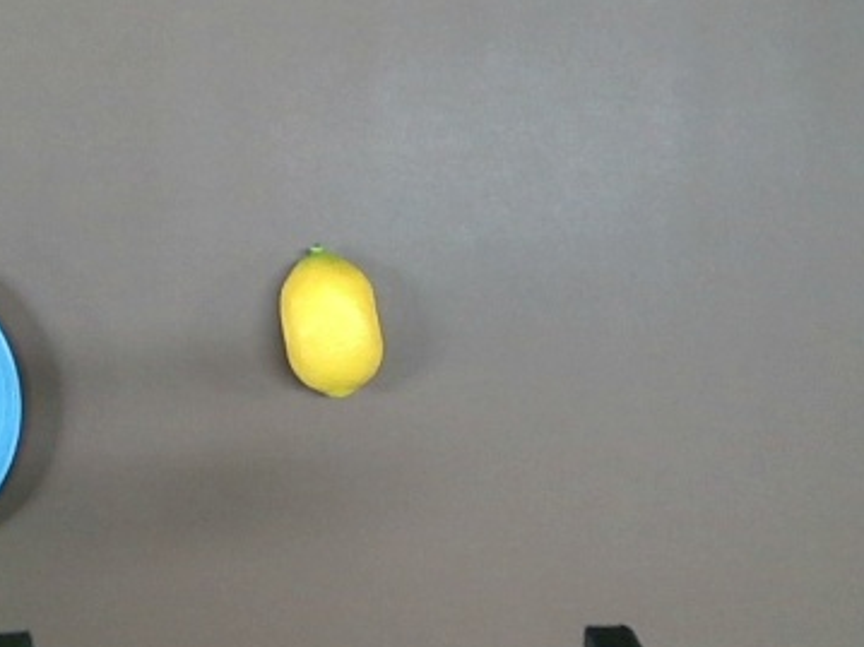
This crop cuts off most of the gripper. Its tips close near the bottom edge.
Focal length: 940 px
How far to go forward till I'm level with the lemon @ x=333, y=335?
~37.7 centimeters

